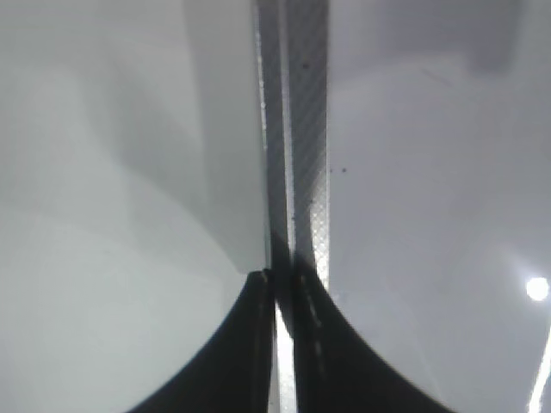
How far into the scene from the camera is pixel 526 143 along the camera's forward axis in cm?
13.6

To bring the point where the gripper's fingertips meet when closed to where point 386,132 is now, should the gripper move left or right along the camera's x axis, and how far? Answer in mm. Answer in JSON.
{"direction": "right", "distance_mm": 31}

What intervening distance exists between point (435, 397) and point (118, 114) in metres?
0.169

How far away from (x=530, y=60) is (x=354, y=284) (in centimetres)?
9.0

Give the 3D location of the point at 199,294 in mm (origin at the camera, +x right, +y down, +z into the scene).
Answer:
(-28, 38, 157)

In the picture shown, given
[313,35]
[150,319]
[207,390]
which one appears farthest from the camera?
[150,319]

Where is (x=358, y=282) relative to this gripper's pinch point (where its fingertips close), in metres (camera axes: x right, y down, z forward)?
(0.027, -0.003, 0.033)

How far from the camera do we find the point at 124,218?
0.471ft

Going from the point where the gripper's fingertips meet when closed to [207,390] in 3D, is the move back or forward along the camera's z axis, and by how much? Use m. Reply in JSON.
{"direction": "back", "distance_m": 0.054}

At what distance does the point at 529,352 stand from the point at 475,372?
23 millimetres

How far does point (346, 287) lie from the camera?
0.153 metres

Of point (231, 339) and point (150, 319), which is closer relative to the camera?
point (231, 339)

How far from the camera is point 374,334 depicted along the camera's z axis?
0.164m

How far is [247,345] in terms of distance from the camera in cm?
8.1

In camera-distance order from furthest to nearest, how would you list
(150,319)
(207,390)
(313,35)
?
(150,319) > (313,35) > (207,390)

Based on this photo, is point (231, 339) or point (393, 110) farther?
point (393, 110)

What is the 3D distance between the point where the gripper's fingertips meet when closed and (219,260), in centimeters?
4.1

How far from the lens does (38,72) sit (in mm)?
123

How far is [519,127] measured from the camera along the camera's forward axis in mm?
134

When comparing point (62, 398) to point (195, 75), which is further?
point (62, 398)

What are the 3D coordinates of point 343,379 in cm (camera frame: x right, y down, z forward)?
(1.1, 3.1, 7.0)

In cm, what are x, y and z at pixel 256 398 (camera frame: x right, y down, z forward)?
(-0.3, 3.1, 6.4)

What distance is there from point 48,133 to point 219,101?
53mm

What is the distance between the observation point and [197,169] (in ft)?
0.451

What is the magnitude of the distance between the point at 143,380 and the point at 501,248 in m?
0.147

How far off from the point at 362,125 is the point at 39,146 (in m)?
0.100

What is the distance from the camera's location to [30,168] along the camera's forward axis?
13.5 centimetres
